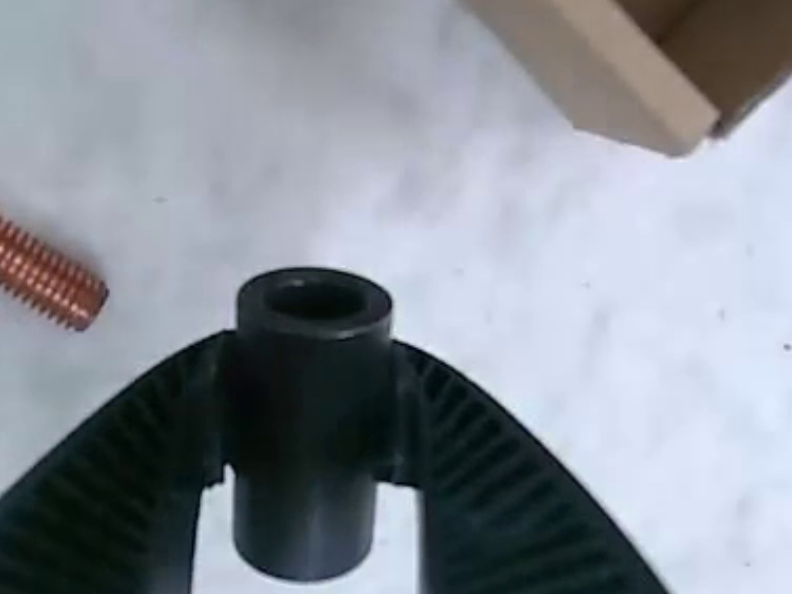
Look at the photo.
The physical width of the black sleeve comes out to 0.021m.
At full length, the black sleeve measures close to 0.040m.
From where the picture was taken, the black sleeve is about 0.115m away.
